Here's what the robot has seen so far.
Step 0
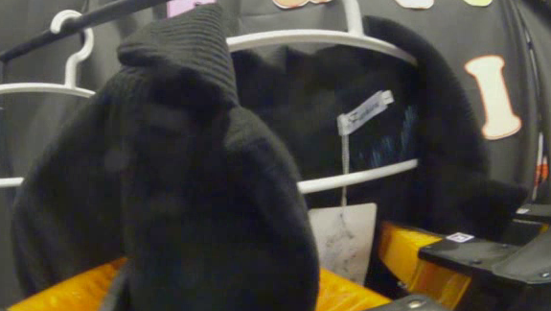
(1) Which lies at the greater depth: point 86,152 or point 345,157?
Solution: point 345,157
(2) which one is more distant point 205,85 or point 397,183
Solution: point 397,183
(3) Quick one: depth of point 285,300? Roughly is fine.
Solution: 91 millimeters
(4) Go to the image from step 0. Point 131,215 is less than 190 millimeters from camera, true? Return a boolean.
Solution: true
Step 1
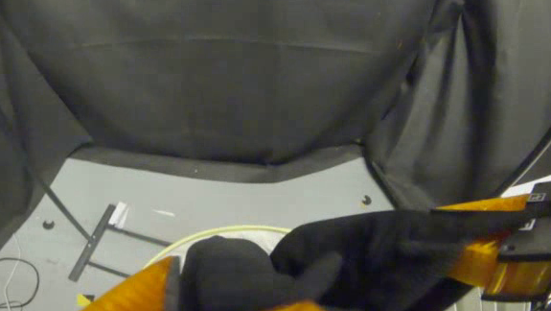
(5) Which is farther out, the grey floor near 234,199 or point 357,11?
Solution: the grey floor near 234,199
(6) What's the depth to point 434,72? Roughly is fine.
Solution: 766 millimeters
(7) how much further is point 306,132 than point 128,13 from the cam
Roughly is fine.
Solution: 315 millimeters
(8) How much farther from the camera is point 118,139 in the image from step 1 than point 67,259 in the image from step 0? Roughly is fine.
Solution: 825 millimeters
